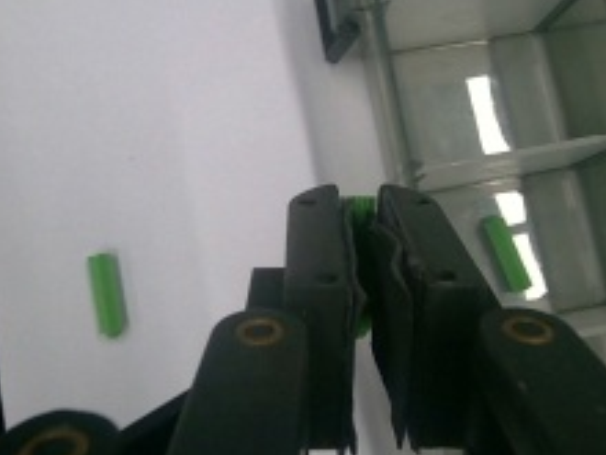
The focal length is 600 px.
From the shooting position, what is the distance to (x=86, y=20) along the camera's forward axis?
0.195 m

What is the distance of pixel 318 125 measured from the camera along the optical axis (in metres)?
0.196

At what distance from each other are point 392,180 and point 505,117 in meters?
0.045

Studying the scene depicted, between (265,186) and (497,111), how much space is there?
82 millimetres

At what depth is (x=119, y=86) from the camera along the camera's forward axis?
0.193 m

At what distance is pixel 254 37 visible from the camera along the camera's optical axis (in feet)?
0.649

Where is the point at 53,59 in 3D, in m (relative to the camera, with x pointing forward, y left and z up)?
(0.193, 0.082, 0.055)

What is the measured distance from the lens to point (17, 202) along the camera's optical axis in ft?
0.617

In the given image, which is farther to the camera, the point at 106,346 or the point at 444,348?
the point at 106,346

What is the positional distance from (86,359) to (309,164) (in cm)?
9.2

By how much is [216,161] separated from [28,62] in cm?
7.0

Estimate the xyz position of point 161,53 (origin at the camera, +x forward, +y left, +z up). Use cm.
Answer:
(19.5, 4.7, 5.8)

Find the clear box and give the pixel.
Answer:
(604, 100)

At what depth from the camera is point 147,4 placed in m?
0.197

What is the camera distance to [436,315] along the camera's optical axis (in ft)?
0.228

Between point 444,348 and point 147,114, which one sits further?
point 147,114

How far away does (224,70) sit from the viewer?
196 mm
